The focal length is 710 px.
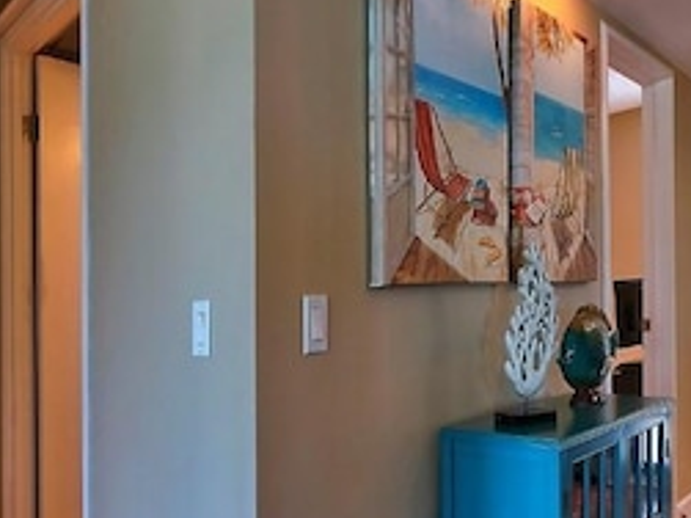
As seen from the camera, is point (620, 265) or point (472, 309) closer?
point (472, 309)

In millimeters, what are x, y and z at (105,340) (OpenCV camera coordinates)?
(-611, 215, 1792)

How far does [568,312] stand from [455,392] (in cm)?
84

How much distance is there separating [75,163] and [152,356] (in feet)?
4.23

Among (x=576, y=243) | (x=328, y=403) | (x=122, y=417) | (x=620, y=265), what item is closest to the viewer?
(x=328, y=403)

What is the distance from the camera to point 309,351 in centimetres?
140

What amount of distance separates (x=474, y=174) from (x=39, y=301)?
157 cm

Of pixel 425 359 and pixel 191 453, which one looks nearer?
pixel 191 453

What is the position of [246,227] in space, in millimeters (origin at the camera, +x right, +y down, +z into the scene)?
(-185, -48, 1347)

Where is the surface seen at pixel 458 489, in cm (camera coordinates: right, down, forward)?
(27, 56, 166)

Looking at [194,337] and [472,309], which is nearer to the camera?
[194,337]

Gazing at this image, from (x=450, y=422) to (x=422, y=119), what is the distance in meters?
0.72

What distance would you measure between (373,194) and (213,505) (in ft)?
2.40

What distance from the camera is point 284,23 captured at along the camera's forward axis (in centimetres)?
145

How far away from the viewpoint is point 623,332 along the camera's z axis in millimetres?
3594

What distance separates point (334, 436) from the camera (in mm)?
1432

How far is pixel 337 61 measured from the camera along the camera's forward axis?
1.56m

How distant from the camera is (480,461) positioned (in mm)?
1615

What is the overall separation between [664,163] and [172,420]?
2.80m

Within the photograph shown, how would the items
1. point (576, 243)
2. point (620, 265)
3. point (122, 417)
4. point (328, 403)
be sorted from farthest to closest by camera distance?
1. point (620, 265)
2. point (576, 243)
3. point (122, 417)
4. point (328, 403)

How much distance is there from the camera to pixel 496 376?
77.3 inches

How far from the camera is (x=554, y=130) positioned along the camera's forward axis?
2.25 metres

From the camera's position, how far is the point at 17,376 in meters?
2.39
